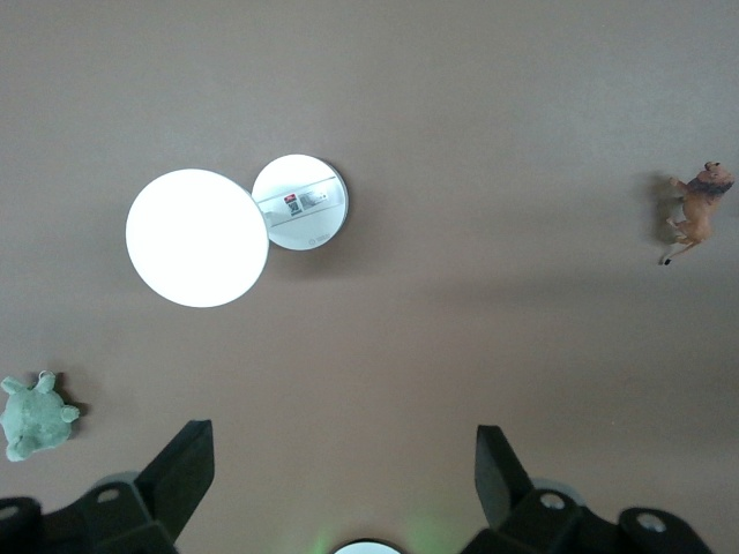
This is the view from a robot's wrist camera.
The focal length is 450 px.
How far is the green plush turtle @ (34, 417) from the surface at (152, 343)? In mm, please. Approximately 194 millimetres.
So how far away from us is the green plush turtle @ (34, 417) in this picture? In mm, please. About 629 millimetres from the camera.
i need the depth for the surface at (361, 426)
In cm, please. 65.8 centimetres.
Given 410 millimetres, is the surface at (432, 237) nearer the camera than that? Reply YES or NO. NO
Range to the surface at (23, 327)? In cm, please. The camera is 64.2 centimetres from the surface at (23, 327).
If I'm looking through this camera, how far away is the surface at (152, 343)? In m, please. 0.641 metres, roughly.
